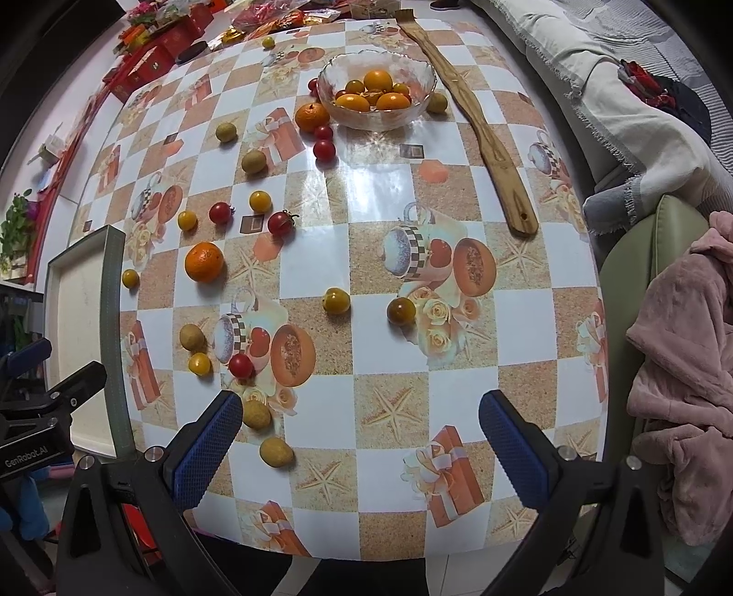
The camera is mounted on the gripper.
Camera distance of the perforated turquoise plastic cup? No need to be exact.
can't see any perforated turquoise plastic cup
How far off is the long wooden spatula from whoever took this picture? No need to be exact.
0.24 m
Estimate depth: the patterned table near <367, 193>. No need to be exact.
0.25 m
For the log: distance between pixel <434, 540> and pixel <166, 444>? No need to be exact.
0.30 m
Give an estimate of the distance between pixel <514, 333> and pixel <363, 484>. No need to be exact.
0.19 m
